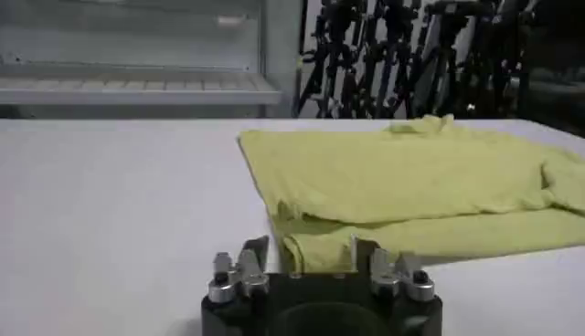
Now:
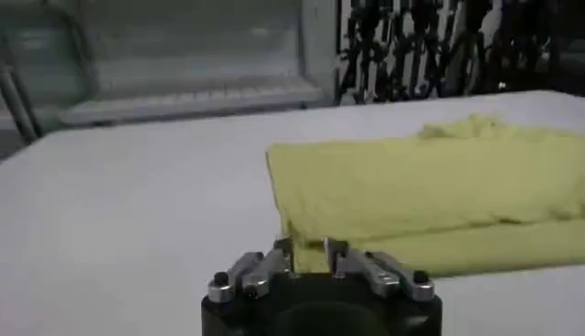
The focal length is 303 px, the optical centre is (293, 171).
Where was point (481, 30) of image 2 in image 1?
[454, 47]
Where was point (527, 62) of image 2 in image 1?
[495, 85]
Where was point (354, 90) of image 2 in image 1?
[318, 97]
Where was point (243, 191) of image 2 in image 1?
[94, 269]
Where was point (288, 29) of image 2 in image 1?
[250, 18]
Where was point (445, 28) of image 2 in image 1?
[418, 40]
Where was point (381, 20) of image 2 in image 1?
[353, 21]
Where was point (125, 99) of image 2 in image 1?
[31, 81]
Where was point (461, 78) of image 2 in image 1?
[431, 94]
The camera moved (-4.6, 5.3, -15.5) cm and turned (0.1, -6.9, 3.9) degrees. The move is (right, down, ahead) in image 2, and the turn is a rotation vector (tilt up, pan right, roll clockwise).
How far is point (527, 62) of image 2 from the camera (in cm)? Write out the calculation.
In image 1: (495, 85)
Lens distortion: small
Corrected for the turn = (495, 85) rotated by (-0.1, 6.9, -3.9) degrees = (545, 61)
Shift in x = 545 - 527 = 18 px
Pixels from centre = 545 - 293 = 252 px
Depth = (focal length · move right - pixels from centre · move ahead) / shift = (303 · (-4.6) - 252 · (-15.5)) / 18 = (-1393.8 - (-3906)) / 18 = 2512.2 / 18 = 139.6 cm
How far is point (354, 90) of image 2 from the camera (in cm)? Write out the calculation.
In image 1: (318, 97)
Lens distortion: small
Corrected for the turn = (318, 97) rotated by (-0.1, 6.9, -3.9) degrees = (350, 94)
Shift in x = 350 - 354 = -4 px, too small to triangulate
Depth by eye ≈ 135.1 cm
